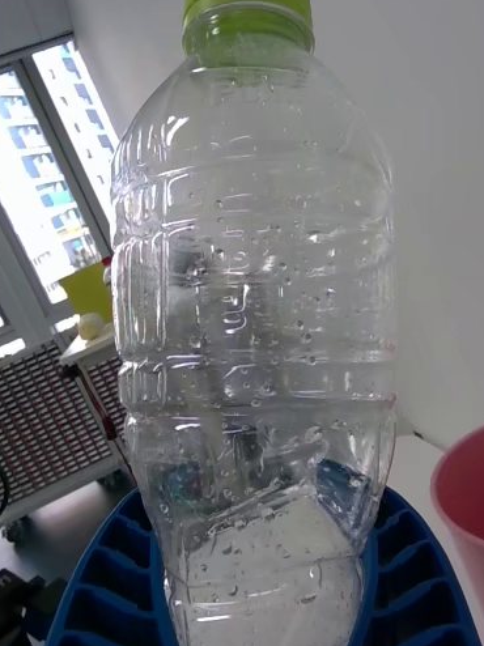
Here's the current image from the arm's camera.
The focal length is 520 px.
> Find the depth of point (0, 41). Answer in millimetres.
3646 millimetres
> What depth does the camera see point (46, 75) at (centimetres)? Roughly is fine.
392 centimetres
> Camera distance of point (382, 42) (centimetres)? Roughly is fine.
56 centimetres
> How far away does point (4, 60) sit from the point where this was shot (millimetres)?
3750 millimetres
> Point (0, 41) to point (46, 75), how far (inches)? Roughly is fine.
14 inches
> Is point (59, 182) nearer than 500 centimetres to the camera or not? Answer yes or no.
yes
